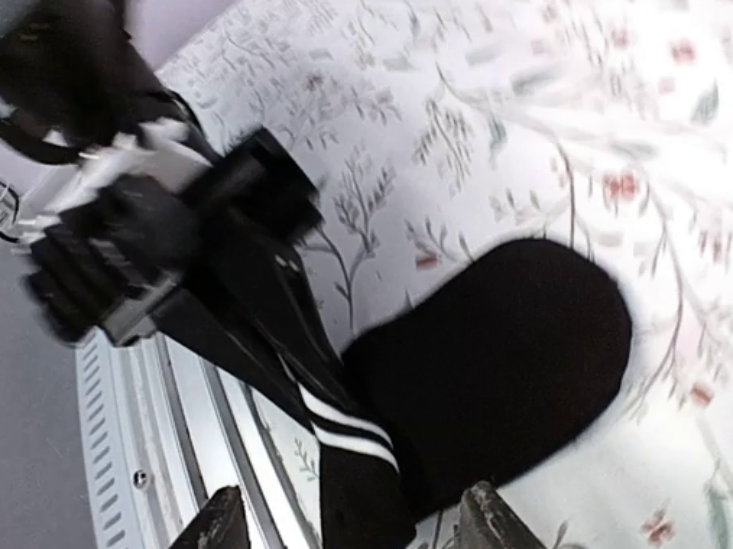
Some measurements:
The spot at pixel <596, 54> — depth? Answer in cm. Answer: 22.8 cm
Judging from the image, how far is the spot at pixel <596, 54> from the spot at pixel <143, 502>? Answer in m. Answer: 0.334 m
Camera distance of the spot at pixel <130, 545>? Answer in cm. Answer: 20.5 cm
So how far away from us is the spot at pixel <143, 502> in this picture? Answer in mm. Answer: 216 mm
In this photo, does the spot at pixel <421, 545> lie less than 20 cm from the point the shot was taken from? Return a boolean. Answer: true
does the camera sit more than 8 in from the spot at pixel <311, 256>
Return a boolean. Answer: true
